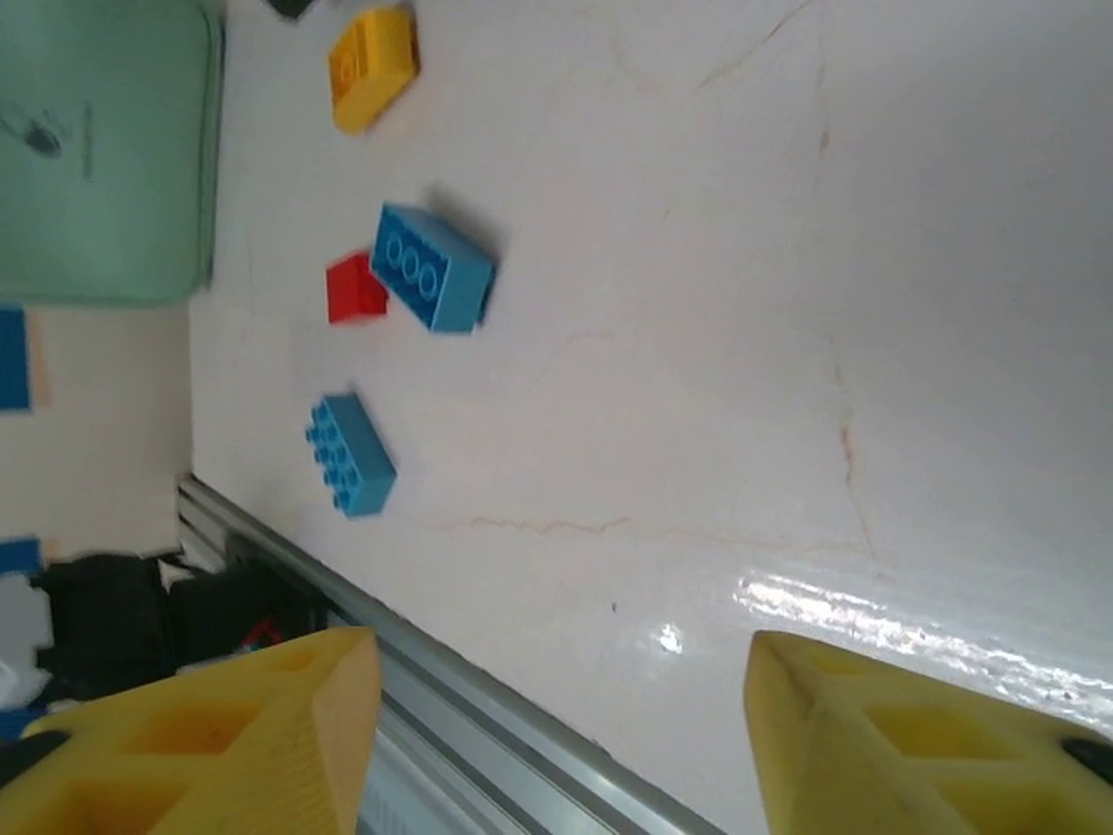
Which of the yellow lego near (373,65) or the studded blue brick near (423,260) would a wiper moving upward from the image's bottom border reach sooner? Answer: the studded blue brick
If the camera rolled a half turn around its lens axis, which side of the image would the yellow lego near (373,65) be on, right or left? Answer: right
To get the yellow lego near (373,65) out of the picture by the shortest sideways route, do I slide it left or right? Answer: left
